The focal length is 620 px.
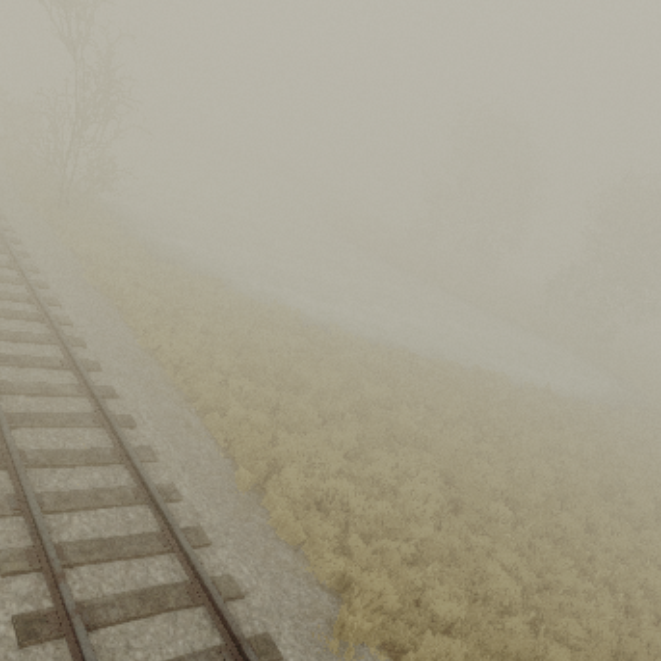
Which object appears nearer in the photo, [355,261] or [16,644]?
[16,644]

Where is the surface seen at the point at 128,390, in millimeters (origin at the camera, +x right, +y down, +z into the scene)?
(-3695, 1151, 11692)

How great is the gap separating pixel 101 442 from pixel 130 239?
47.2ft

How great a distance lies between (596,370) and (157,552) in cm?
3169

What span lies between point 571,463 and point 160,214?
22.1 meters

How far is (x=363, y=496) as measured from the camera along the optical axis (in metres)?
11.1

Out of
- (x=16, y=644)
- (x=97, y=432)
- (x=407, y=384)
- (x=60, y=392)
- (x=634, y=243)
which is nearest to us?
(x=16, y=644)

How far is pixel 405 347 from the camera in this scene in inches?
948

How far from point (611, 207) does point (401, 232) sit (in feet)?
82.8

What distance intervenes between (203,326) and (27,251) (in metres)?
4.70

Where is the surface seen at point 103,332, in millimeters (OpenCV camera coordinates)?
(-4927, 102, 14013)

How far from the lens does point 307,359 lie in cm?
1717

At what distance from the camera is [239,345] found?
16709mm

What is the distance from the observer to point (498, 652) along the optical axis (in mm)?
8625

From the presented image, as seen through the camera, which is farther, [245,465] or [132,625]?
[245,465]

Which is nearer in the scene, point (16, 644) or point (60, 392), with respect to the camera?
point (16, 644)

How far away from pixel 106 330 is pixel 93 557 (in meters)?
7.62

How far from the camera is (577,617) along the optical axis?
10278mm

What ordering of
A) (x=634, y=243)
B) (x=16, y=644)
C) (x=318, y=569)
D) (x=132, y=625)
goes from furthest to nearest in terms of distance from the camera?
(x=634, y=243), (x=318, y=569), (x=132, y=625), (x=16, y=644)

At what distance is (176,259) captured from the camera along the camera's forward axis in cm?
2401

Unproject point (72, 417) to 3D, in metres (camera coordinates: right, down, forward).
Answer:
(-4.05, 1.41, 10.05)
